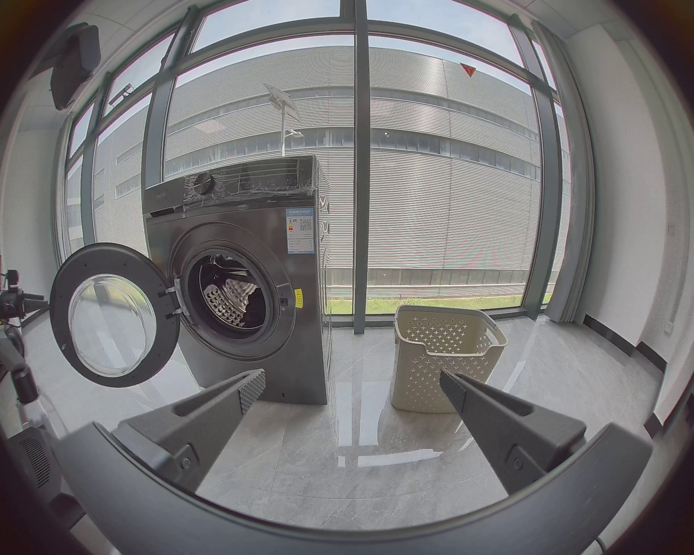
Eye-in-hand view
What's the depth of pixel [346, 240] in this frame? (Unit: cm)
103.7
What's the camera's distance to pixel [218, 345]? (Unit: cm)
55.2
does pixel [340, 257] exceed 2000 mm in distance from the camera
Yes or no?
no
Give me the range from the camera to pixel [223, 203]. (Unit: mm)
398
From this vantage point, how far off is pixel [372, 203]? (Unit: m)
0.970
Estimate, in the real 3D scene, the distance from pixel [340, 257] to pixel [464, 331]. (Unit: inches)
28.9
